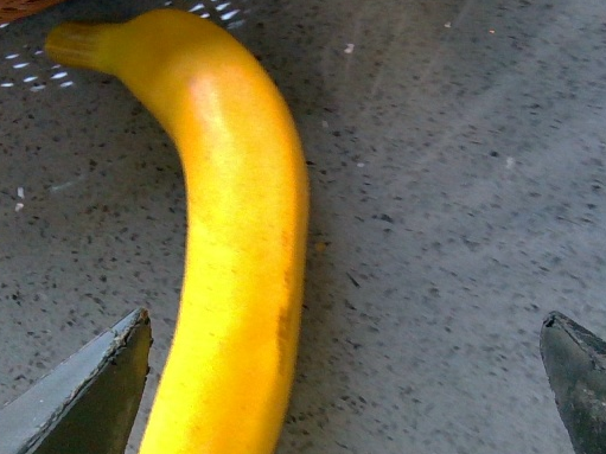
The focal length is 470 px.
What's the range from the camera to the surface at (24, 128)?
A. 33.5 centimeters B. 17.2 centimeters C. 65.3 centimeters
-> B. 17.2 centimeters
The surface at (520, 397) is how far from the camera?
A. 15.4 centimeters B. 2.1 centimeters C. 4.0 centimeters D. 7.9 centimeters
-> A. 15.4 centimeters
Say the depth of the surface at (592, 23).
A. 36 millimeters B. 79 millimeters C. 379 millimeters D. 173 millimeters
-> D. 173 millimeters
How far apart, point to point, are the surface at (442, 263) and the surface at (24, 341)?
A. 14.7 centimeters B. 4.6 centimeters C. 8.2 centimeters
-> A. 14.7 centimeters
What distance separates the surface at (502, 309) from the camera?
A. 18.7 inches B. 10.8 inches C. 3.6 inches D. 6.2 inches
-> D. 6.2 inches
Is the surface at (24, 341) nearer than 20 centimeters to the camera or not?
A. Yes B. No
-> A. Yes
